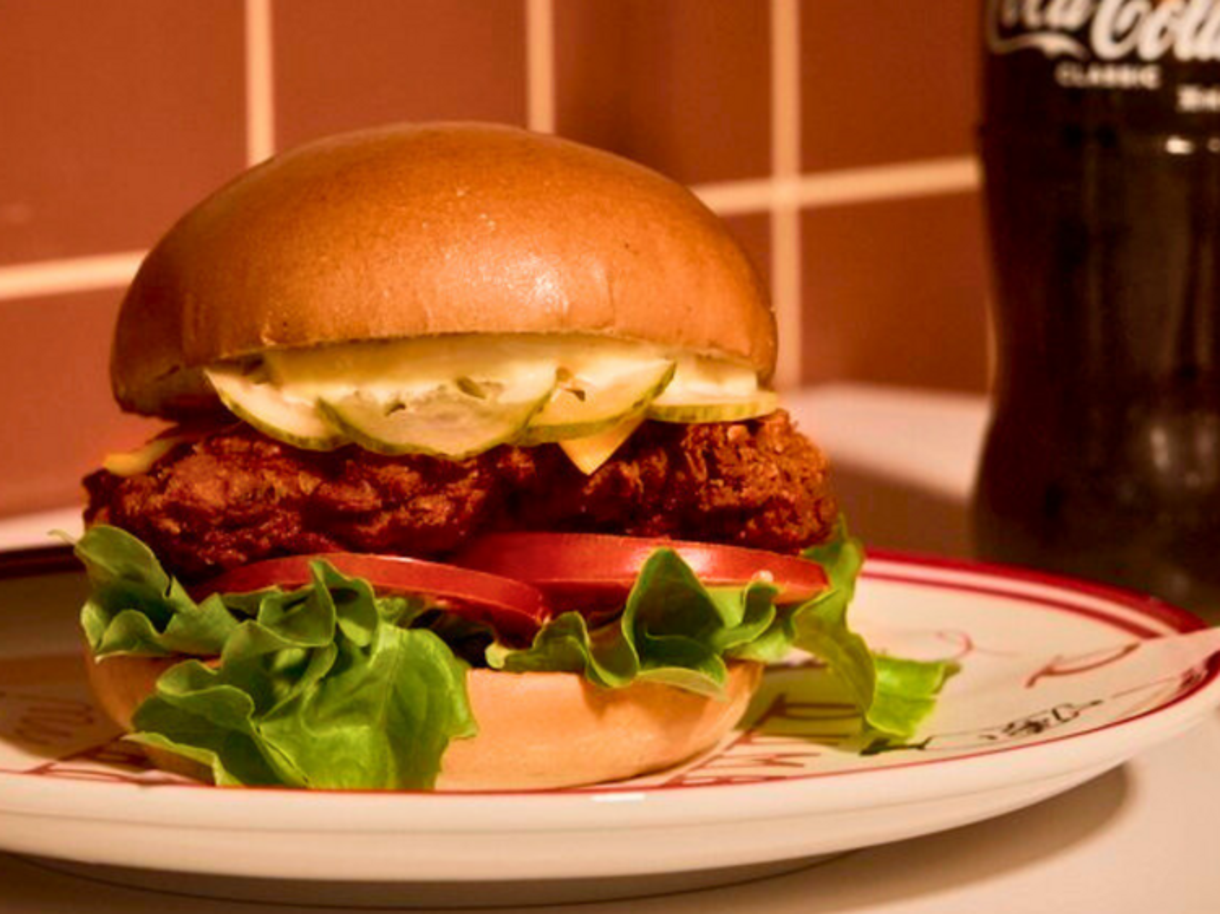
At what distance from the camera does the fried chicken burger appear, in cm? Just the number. 56.1
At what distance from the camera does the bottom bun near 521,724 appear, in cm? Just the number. 55.1
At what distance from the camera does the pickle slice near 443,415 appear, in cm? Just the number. 55.5
